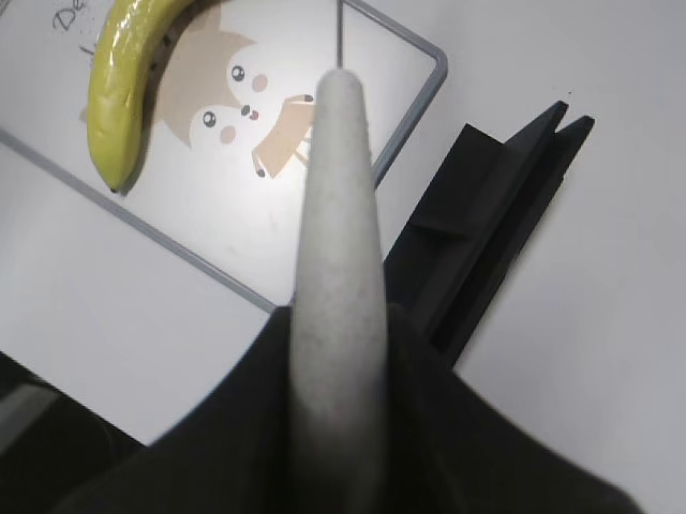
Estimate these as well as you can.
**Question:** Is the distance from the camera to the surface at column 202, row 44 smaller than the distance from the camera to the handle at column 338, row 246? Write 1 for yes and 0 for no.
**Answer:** 0

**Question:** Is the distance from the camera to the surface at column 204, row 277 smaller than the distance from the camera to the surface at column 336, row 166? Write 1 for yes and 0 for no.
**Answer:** 0

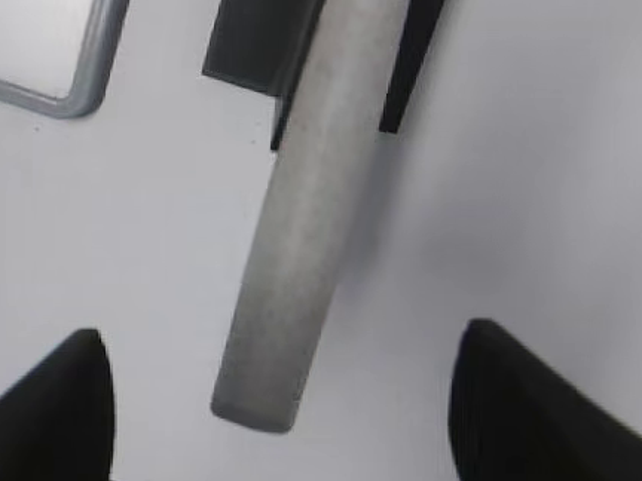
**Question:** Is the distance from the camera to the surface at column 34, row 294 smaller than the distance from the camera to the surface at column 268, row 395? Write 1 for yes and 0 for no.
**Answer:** 0

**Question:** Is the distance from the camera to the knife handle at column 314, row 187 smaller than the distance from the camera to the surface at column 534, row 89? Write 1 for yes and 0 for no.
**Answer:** 1

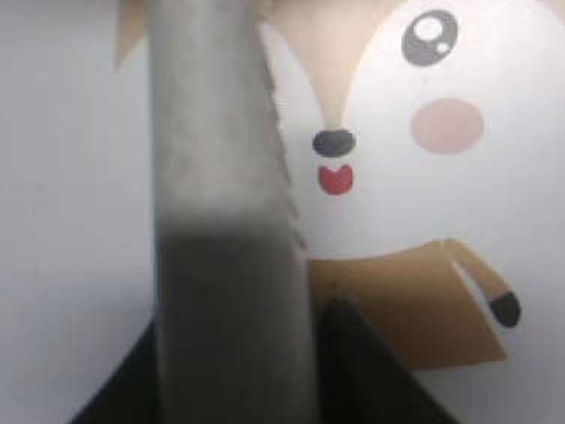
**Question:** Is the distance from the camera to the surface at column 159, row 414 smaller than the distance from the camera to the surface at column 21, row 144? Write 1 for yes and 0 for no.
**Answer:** 1

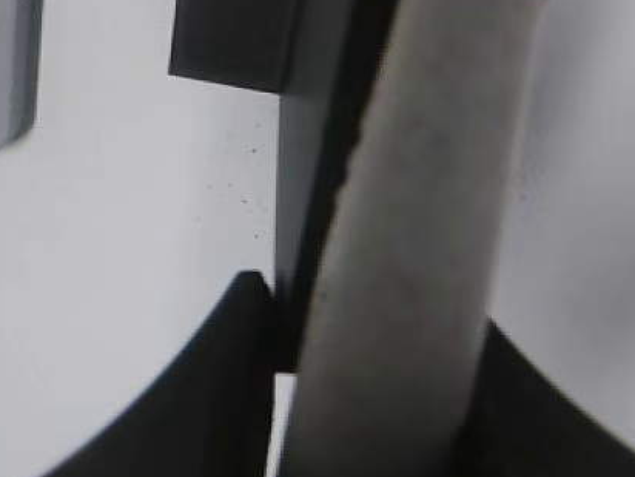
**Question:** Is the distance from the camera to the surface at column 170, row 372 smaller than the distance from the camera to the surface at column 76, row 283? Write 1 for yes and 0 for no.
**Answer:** 1

